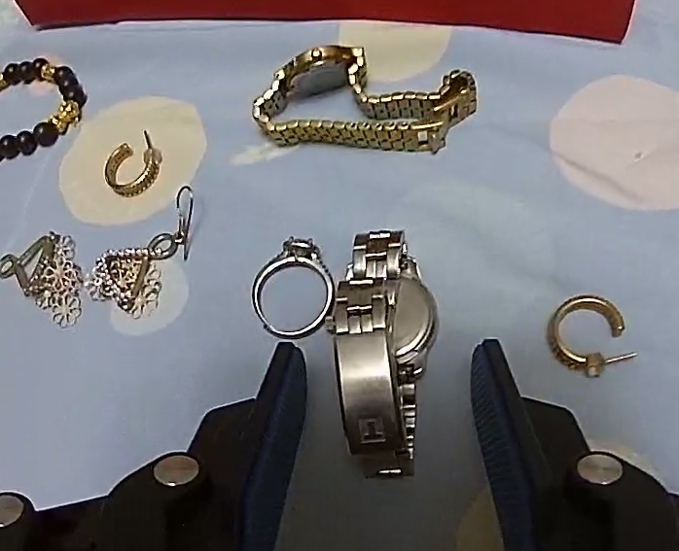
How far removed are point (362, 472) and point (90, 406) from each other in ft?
0.232

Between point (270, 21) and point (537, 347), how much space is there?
13.6 cm

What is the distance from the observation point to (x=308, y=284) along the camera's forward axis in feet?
0.480

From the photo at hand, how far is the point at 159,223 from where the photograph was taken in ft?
0.535

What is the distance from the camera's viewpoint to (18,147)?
18.5 cm

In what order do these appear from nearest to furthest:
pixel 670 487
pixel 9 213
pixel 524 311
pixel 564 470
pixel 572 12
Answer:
pixel 564 470 < pixel 670 487 < pixel 524 311 < pixel 572 12 < pixel 9 213

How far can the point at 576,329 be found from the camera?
128 millimetres

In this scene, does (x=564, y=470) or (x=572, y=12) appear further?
(x=572, y=12)

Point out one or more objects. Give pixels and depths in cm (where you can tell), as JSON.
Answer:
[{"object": "silver metal-link wristwatch", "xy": [385, 348], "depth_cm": 11.6}, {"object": "silver stone-set ring", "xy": [293, 290]}]

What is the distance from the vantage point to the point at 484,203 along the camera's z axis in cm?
14.6

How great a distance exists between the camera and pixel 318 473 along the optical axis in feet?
0.412

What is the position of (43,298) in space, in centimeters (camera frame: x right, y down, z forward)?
(-8.6, 0.9, 15.9)

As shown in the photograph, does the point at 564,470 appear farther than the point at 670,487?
No

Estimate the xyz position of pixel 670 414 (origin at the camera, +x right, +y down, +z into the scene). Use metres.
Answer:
(0.071, 0.033, 0.115)

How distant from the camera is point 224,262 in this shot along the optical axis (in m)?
0.153

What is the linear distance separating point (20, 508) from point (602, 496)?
7.6cm

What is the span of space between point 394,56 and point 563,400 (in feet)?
0.365

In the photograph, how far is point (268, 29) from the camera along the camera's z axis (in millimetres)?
186
